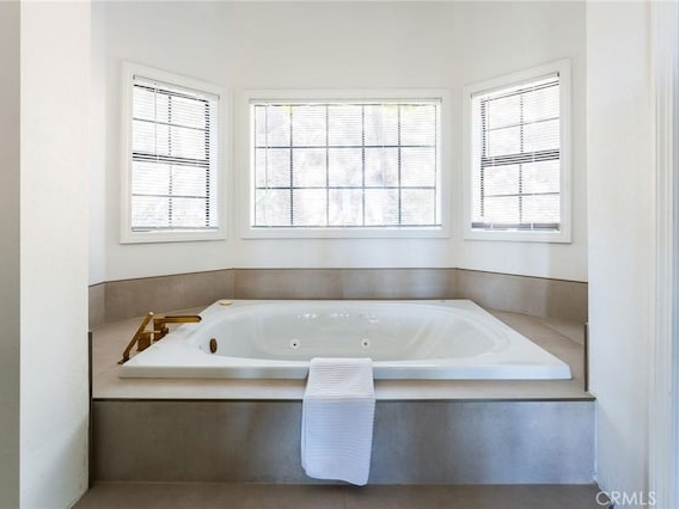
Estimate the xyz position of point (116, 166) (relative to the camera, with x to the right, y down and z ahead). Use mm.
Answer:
(-1406, -554, 2336)

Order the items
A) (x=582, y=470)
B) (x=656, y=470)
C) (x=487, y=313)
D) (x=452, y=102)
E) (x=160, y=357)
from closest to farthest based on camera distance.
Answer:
(x=656, y=470) < (x=582, y=470) < (x=160, y=357) < (x=487, y=313) < (x=452, y=102)

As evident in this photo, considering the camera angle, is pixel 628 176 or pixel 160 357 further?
pixel 160 357

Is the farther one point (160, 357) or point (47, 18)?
point (160, 357)

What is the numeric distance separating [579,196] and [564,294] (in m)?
0.60

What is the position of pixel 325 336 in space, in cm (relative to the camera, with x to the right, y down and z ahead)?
(-9, 55, 246)

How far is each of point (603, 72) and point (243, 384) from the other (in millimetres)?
1659

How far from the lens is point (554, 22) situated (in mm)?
2221

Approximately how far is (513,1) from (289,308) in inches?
101

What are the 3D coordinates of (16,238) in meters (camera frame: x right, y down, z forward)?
(-0.85, -0.04, 0.99)

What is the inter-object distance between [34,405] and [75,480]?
1.13 ft

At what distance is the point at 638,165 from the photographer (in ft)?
3.43

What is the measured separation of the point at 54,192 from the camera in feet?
3.59

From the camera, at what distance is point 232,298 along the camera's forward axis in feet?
9.10

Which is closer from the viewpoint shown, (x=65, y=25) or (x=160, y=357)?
(x=65, y=25)

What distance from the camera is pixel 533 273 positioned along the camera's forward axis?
7.72 ft

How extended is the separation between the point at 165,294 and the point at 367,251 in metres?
1.45

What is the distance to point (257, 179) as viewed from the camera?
282 centimetres

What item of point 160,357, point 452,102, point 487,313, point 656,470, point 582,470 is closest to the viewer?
point 656,470

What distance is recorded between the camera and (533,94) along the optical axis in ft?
7.67

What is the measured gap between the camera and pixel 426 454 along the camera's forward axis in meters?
1.24

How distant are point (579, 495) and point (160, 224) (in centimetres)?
261

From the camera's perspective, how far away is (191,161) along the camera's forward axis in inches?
104
